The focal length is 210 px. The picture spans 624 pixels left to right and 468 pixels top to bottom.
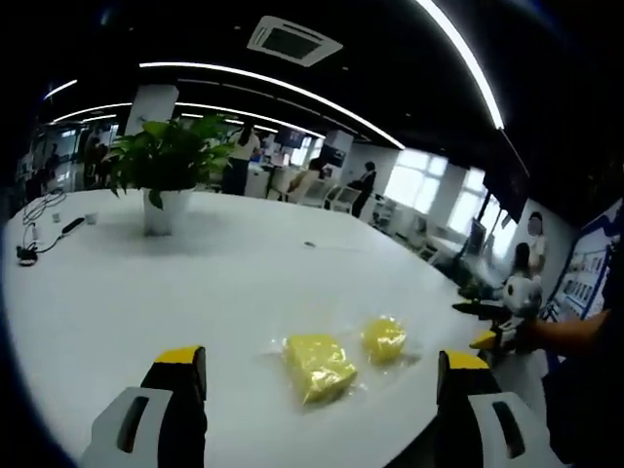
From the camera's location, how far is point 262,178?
306.0 cm

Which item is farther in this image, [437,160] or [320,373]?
[437,160]

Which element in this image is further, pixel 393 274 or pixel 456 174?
pixel 456 174

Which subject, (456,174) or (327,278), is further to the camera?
(456,174)

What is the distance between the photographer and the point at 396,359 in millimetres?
330

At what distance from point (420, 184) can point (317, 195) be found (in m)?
3.131

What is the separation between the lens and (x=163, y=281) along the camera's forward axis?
0.298 m

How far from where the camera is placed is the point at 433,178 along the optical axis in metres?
4.155

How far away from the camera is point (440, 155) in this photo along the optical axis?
13.066 ft

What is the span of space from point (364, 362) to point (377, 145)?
620.1 cm

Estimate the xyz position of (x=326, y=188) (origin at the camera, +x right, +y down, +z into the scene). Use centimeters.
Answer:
(5.5, -85.5, 268.3)

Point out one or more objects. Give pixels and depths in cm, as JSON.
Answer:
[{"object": "round block", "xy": [384, 337], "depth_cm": 32.4}, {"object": "table", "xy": [147, 292], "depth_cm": 25.7}, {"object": "rectangular block", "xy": [319, 366], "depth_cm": 23.2}]

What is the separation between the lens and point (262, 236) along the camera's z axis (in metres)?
0.625

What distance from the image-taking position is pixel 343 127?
5092 mm

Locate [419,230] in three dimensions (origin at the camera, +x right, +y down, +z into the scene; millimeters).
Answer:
(2170, -486, 4218)

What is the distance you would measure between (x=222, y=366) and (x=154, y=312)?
0.472ft

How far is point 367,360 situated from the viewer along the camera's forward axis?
313 mm

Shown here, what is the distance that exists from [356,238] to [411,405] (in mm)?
778
